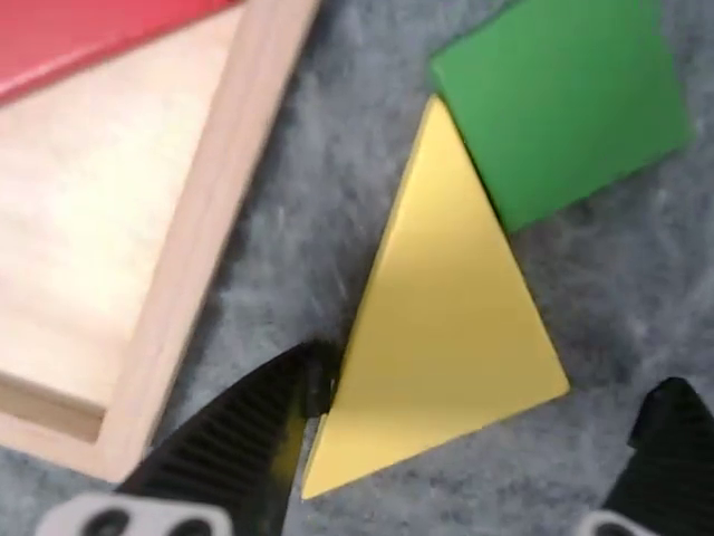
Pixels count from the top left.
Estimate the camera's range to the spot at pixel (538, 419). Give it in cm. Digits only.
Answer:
12.6
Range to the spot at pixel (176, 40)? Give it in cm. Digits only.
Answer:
9.5
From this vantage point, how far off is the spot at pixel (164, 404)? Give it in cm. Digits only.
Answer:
12.3
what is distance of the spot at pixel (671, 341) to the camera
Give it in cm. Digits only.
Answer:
11.8
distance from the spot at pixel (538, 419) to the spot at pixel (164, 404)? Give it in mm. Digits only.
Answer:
92
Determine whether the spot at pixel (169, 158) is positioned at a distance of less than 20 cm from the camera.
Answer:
yes
